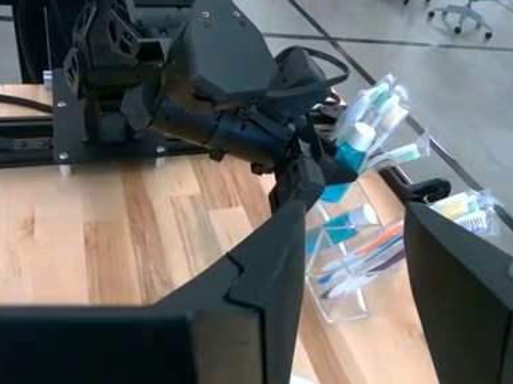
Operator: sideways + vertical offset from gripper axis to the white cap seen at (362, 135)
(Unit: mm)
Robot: Right by 41 mm / down by 98 mm.
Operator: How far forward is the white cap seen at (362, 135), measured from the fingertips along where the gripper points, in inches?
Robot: Around 13.6 in.
